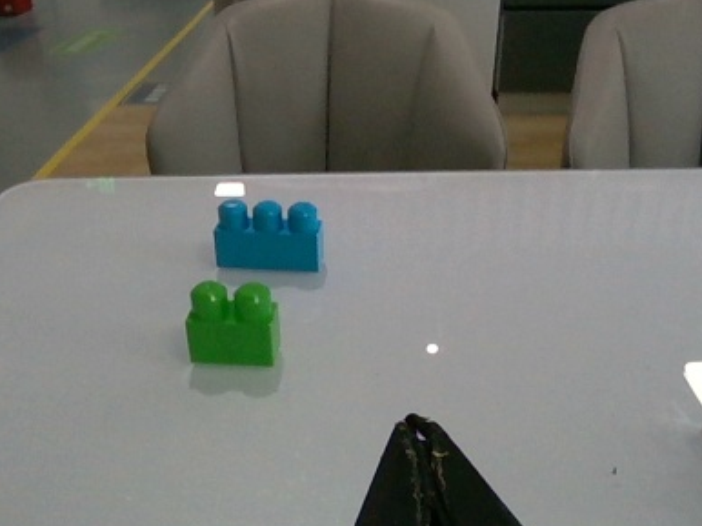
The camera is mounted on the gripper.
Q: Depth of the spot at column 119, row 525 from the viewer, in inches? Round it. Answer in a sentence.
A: The camera is separated from the spot at column 119, row 525 by 16 inches.
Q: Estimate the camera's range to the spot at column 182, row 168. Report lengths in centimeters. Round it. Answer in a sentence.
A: The spot at column 182, row 168 appears at a camera distance of 97 centimeters.
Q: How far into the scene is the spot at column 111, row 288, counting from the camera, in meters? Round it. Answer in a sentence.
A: The spot at column 111, row 288 is at a depth of 0.65 meters.
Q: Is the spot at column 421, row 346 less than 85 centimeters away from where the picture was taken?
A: Yes
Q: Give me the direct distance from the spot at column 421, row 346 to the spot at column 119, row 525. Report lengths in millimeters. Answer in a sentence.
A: Between the spot at column 421, row 346 and the spot at column 119, row 525, the distance is 258 millimeters.
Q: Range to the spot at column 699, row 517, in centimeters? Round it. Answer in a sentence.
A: The distance from the camera to the spot at column 699, row 517 is 42 centimeters.
